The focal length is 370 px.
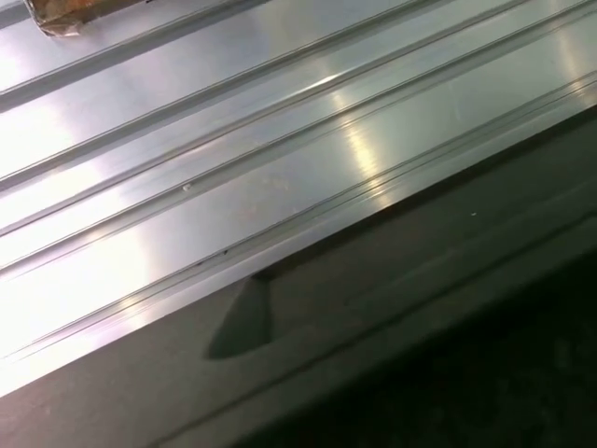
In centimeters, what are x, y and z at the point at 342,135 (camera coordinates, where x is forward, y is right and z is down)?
(20.2, 2.5, -5.1)

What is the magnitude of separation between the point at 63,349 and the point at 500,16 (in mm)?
301

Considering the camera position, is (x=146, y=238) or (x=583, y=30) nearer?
(x=146, y=238)

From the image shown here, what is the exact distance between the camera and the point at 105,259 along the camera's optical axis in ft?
0.622

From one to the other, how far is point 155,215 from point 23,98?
88 millimetres

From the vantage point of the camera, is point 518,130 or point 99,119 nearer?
point 99,119

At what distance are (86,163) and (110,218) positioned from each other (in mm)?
31

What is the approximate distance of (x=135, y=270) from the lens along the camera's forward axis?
19.1 centimetres

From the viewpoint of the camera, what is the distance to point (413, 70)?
0.204m

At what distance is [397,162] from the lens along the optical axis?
20.5 centimetres

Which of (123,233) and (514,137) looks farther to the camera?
(514,137)

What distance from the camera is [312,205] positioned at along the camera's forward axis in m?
0.201

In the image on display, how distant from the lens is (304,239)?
201mm

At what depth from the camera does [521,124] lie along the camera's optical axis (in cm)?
21.2

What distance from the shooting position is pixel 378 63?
20.4 centimetres

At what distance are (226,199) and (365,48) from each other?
0.370 feet

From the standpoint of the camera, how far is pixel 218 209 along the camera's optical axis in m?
0.196

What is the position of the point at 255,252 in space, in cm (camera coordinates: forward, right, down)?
(19.9, -2.3, 1.3)

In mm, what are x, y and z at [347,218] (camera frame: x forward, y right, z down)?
(203, 27, -6)

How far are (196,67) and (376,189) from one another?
0.381 ft

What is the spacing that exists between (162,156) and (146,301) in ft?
0.249
